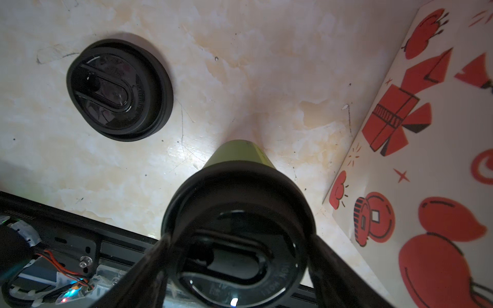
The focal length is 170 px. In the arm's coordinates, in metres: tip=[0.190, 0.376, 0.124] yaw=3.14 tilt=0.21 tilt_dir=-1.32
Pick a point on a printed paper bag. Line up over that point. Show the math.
Printed paper bag: pixel (426, 133)
Where the gripper would land: (242, 164)
Offset right in the image ~ 0.120 m
Offset up in the image ~ 0.050 m
Image right, in the arm's axes = (cos(yaw), sin(yaw)) = (cos(3.14), sin(3.14)) = (-1.000, 0.002)
Image up, in the arm's axes = (-sin(yaw), cos(yaw)) = (-0.002, -1.000)
Move = offset right * image right + offset up * image up = 0.120 * (-1.000, 0.002) + 0.050 * (-0.002, -1.000) = (-0.120, -0.050) m
Target = tip + move = (0.190, 0.376) + (-0.120, -0.050) = (0.070, 0.326) m
Distance to move = sqrt((-0.120)**2 + (-0.050)**2) = 0.130 m
Lined up before moving (within 0.02 m)? 0.130 >= 0.02, so no
